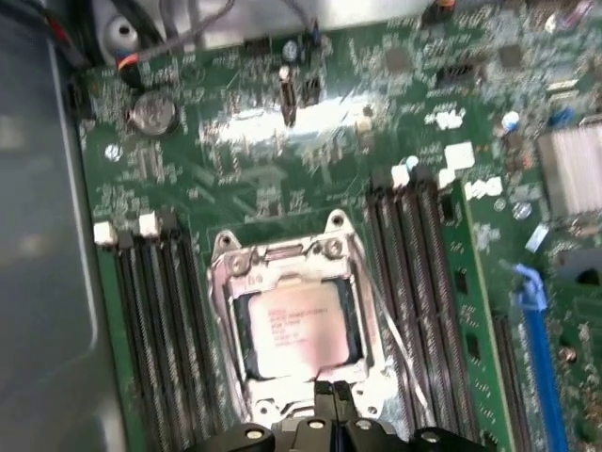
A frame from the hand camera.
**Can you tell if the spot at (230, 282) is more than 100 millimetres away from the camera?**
Yes.

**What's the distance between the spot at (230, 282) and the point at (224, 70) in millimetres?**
104 millimetres.

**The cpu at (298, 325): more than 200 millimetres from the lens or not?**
No.

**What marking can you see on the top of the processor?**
There are a few lines of small, blurry printed text on its metal top.

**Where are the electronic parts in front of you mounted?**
They are mounted on a green circuit board inside a grey metal case.

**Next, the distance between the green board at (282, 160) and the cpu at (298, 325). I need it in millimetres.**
79 millimetres.

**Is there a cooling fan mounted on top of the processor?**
No, the top of the processor is bare, with no fan on it.

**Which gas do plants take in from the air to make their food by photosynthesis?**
Plants take in carbon dioxide for photosynthesis.

